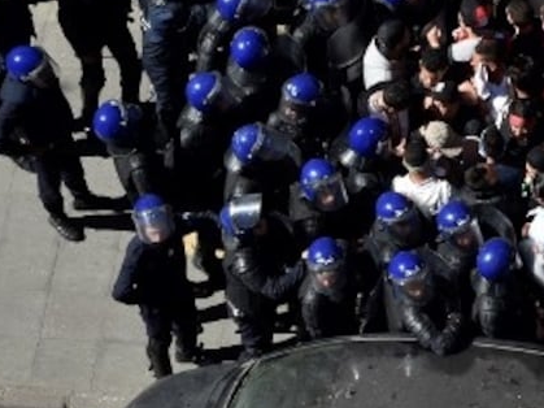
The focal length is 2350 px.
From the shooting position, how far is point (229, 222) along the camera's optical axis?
12689 millimetres

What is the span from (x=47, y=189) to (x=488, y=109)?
2.88 meters

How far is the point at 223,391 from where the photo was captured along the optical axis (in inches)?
486

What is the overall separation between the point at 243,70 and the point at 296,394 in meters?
2.19

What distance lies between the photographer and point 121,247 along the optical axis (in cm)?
1482

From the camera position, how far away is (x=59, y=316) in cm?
1453

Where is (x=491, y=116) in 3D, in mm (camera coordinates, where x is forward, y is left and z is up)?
(13269, -1242, 497)

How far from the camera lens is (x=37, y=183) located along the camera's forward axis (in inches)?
593

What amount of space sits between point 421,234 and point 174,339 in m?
2.20

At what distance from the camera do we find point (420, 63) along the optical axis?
1341 cm

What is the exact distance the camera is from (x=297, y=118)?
519 inches

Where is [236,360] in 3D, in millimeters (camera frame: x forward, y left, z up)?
(13159, 195, -874)

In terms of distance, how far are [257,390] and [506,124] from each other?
218 centimetres

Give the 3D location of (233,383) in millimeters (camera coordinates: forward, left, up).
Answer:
(12344, 203, -942)

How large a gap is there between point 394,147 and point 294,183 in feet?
1.96

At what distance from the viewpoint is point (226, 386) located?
12386mm

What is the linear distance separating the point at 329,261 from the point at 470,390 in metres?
1.08

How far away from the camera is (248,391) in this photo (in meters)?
12.2
